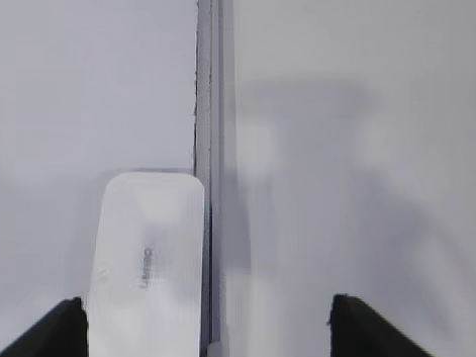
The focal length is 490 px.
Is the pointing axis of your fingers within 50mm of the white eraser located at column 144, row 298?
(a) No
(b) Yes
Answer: a
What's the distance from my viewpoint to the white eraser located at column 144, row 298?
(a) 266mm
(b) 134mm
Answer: a
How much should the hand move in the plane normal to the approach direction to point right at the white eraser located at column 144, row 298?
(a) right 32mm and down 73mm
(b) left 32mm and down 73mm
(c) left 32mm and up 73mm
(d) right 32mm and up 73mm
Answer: b
